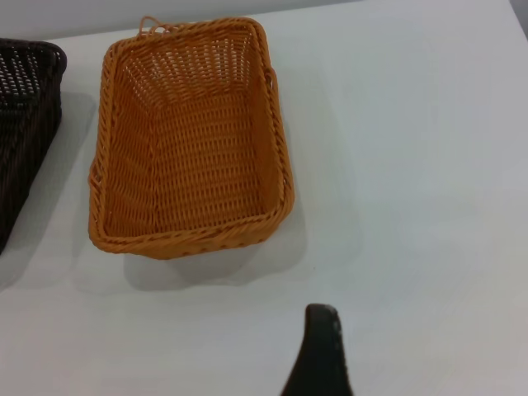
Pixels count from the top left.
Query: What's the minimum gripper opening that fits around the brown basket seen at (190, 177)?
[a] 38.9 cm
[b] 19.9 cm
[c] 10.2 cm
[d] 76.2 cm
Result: b
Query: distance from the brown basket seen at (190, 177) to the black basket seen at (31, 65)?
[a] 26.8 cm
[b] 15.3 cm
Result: a
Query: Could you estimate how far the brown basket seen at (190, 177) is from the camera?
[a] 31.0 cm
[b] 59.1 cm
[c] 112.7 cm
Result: b
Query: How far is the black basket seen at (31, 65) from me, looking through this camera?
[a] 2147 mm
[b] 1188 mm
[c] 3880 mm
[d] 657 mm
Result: d
